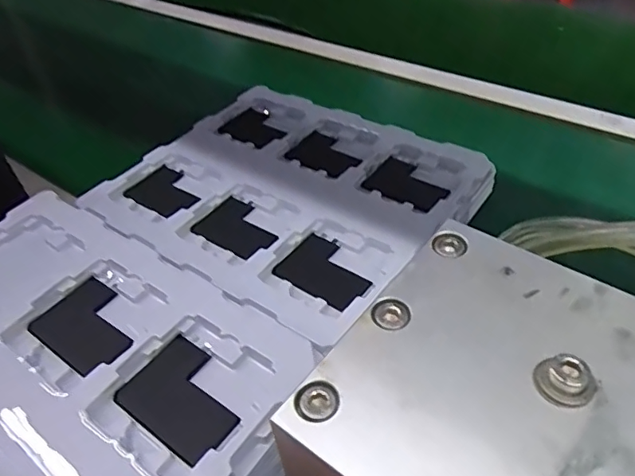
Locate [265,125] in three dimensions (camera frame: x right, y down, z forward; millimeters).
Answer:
(-60, -130, 611)

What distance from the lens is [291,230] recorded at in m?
0.463

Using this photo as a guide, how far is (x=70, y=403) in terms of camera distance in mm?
322

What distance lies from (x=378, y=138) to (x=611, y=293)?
451 millimetres

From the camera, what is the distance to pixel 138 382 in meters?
0.341

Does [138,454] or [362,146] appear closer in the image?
[138,454]

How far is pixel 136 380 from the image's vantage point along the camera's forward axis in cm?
34.0

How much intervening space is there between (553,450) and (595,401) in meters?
0.015

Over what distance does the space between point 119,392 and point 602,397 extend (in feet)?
0.966

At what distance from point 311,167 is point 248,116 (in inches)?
4.96

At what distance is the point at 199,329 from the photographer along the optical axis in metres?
0.363

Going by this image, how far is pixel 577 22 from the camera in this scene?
795 millimetres

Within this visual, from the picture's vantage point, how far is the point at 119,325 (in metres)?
0.365

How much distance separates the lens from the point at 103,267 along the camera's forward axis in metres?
0.406

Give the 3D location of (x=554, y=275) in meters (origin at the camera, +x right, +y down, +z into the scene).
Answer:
(0.062, 0.010, 0.139)

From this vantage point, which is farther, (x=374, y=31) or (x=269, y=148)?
(x=374, y=31)

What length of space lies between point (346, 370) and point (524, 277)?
0.180ft

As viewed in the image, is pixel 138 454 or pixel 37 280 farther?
pixel 37 280

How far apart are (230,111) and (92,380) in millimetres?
372

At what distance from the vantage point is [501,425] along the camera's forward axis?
11.4cm

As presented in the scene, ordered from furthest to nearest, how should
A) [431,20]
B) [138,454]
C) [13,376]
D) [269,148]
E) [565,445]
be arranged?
[431,20], [269,148], [13,376], [138,454], [565,445]

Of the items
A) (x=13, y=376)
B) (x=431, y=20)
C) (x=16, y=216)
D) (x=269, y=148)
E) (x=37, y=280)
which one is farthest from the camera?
(x=431, y=20)

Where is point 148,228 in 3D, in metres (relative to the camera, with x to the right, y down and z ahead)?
(-0.154, -0.008, 0.483)
